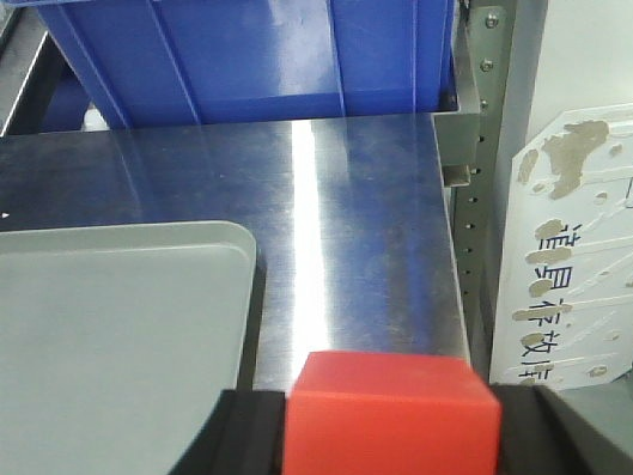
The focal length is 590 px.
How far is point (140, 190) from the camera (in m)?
0.483
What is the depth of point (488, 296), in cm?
107.7
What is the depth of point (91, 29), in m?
0.474
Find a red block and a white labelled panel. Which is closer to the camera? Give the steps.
Red block: at (390, 466), depth ≈ 8.5 cm
White labelled panel: at (616, 257), depth ≈ 98.1 cm
Depths: 8.5 < 98.1
Answer: red block
